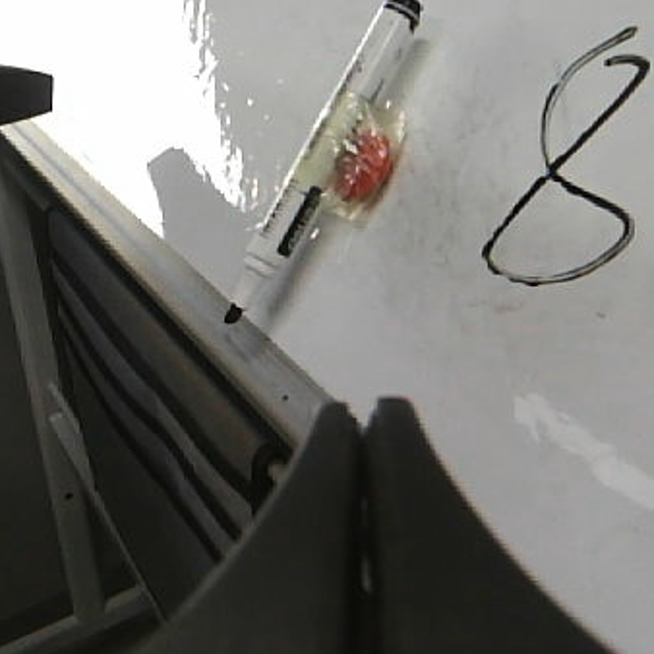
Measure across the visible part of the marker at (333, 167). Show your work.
True size ≈ 3.0 cm
Edge pixels: (302, 150), (373, 189)
Apparent size = √((373 - 302)² + (189 - 150)²) = 81 px
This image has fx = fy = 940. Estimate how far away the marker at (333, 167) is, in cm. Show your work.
Depth = focal length · true size / apparent size = 940 · 3.0 / 81 = 34.8 cm
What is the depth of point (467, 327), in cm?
29.8
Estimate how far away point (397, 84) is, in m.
0.375
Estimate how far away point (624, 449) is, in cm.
24.5
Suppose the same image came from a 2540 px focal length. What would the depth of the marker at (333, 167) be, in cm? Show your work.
Depth = focal length · true size / apparent size = 2540 · 3.0 / 81 = 94.1 cm
